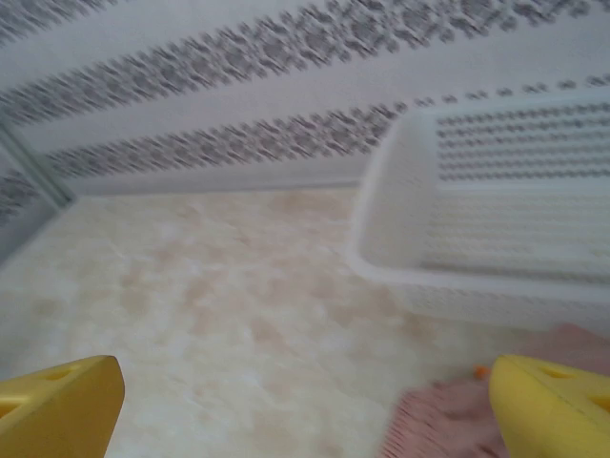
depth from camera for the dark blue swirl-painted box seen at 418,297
not found
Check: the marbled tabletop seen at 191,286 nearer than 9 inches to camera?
no
